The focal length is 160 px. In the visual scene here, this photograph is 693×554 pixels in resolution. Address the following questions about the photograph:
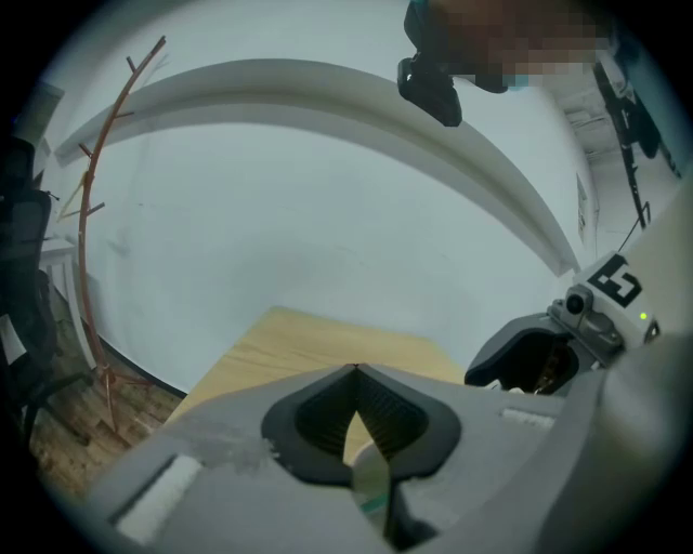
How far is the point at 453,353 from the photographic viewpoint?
0.668 m

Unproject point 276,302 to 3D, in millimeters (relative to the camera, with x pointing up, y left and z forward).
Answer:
(-76, 235, 508)

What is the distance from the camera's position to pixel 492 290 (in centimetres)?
62.7

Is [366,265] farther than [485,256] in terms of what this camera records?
No

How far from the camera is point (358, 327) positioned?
1.779 feet

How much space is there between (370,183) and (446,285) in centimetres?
46.3

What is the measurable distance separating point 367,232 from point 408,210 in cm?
16.1

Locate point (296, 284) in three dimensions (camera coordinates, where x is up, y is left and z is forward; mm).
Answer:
(-15, 165, 503)

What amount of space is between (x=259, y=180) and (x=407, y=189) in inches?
18.54

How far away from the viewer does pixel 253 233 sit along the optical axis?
0.450 m

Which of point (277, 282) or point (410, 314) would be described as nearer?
point (277, 282)

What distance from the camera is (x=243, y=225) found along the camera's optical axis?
44.0cm

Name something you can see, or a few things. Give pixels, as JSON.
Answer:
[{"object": "thin coat rack", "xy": [83, 225]}, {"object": "cup wall", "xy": [374, 480]}]

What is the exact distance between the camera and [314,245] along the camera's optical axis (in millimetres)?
484

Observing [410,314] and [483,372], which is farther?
[410,314]

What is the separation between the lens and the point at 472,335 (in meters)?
0.666

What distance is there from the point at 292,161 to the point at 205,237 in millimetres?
373

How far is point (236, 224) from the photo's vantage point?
1.431 ft
